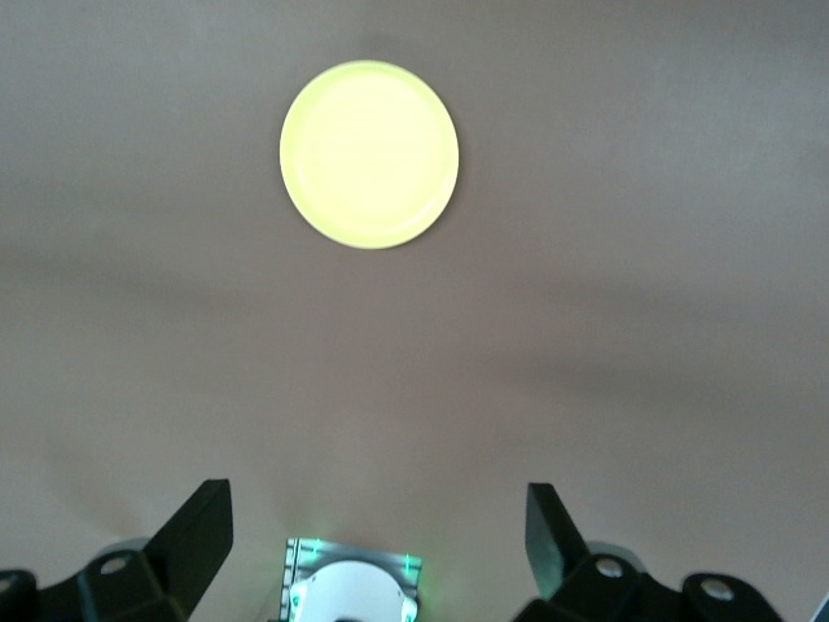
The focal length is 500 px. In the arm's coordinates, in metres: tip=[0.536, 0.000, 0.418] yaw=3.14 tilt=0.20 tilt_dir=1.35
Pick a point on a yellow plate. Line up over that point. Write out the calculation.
Yellow plate: at (369, 141)
Spot straight below the gripper: (420, 252)
Offset right in the image ≈ -0.051 m
Offset up in the image ≈ 0.119 m
Image right, in the arm's axes = (cos(yaw), sin(yaw)) = (cos(3.14), sin(3.14)) = (-1.000, 0.002)
Image up, in the arm's axes = (-sin(yaw), cos(yaw)) = (-0.002, -1.000)
Move = offset right × image right + offset up × image up = -0.051 × (-1.000, 0.002) + 0.119 × (-0.002, -1.000) = (0.051, -0.119) m
New position = tip + move = (0.536, 0.000) + (0.051, -0.119) = (0.587, -0.119) m
Distance to move = √(0.051² + (-0.119)²) = 0.129 m
Lined up to begin with (within 0.02 m)? 0.129 ≥ 0.02, so no
